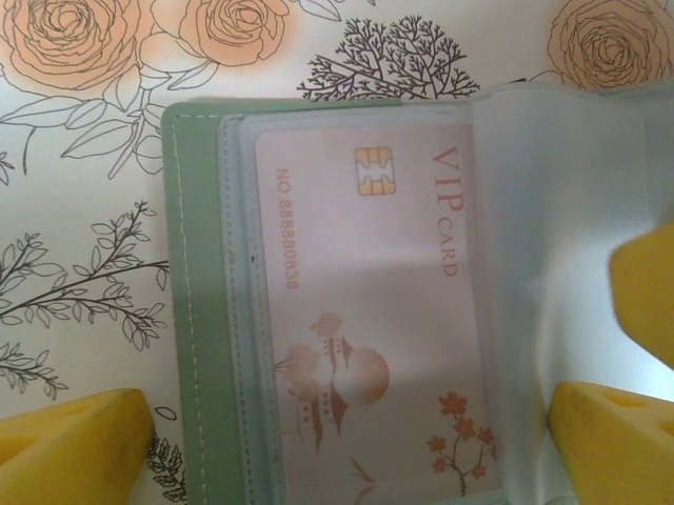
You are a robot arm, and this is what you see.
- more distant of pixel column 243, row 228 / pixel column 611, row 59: pixel column 611, row 59
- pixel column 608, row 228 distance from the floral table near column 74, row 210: 13.2 cm
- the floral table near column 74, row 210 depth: 9.9 cm
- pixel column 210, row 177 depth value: 9.3 cm
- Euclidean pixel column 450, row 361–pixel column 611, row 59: 9.8 cm
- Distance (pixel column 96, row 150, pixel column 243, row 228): 4.5 cm
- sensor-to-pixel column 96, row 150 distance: 10.1 cm
